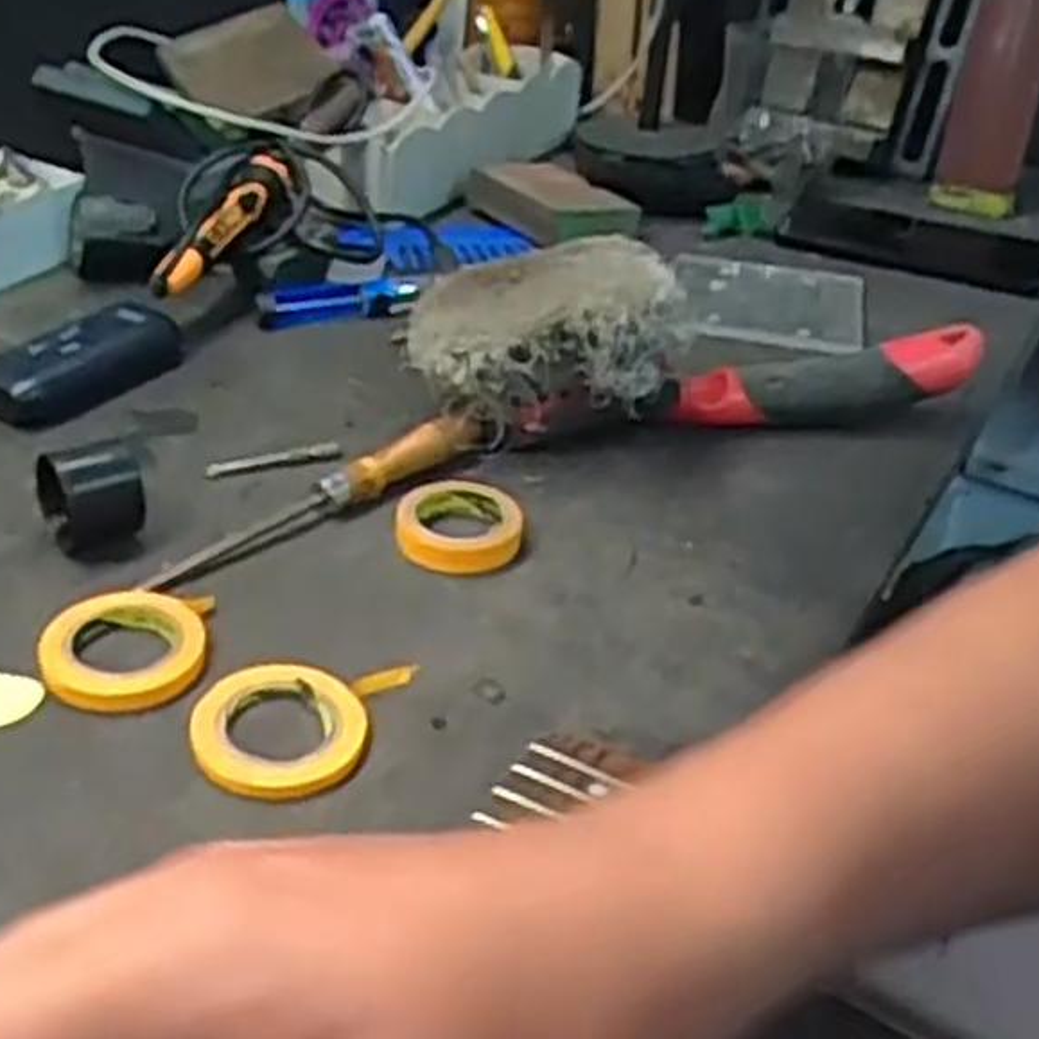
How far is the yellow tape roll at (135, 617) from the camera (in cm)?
49.2
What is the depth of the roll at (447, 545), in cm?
55.9
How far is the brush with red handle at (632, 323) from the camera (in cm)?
64.2
